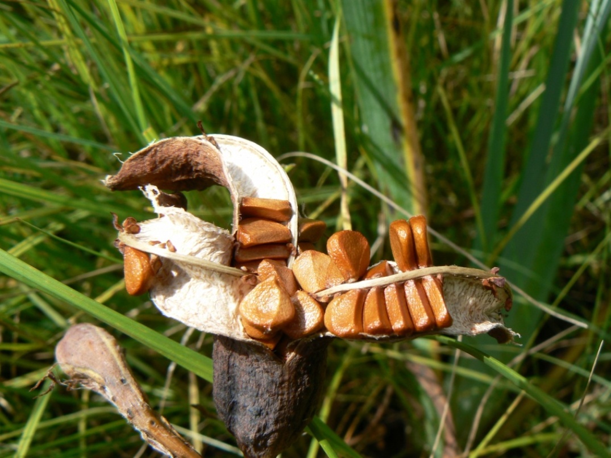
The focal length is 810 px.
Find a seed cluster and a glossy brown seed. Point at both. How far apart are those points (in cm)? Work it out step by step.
Seed cluster: pixel (328, 271), depth ≈ 9.9 cm
Glossy brown seed: pixel (267, 308), depth ≈ 9.6 cm
Gap across the image ≈ 0.8 cm
Depth gap = 9.9 - 9.6 = 0.3 cm
Distance = sqrt(gap across the image^2 + depth gap^2) = sqrt(0.8^2 + 0.3^2) = 0.9 cm
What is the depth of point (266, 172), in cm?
10.9
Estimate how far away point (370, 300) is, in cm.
9.5
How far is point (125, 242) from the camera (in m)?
0.101
